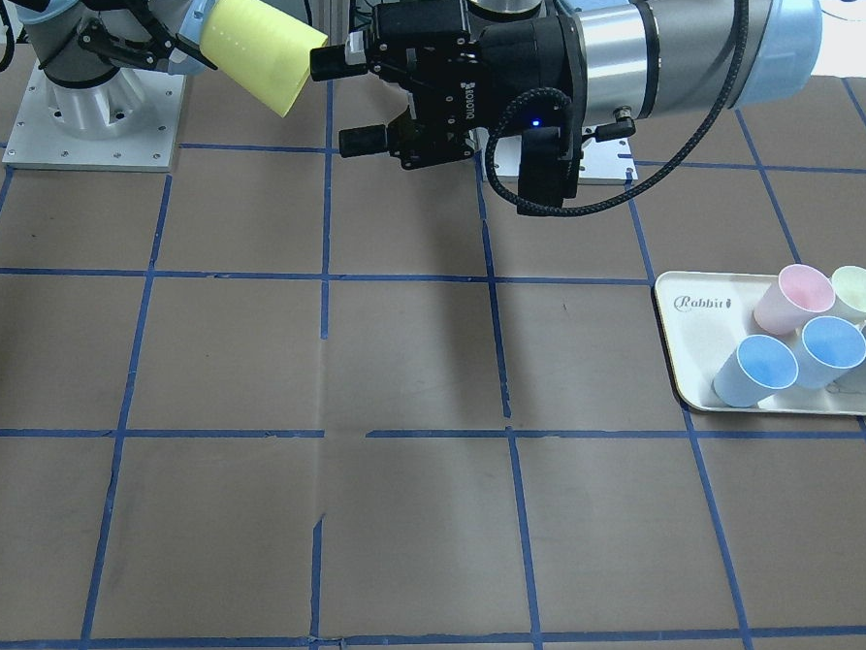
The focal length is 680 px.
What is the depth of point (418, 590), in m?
0.76
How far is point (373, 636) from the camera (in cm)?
73.7
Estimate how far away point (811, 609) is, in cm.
77.3
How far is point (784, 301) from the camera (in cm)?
89.9
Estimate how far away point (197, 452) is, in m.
0.83
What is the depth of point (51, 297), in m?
0.93
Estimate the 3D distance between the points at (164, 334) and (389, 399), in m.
0.32
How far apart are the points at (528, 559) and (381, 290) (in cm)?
40.4
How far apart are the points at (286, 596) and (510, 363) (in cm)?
40.9
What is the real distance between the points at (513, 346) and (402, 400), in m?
0.18
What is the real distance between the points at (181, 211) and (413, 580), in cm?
62.8
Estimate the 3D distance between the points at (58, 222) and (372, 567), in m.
0.67
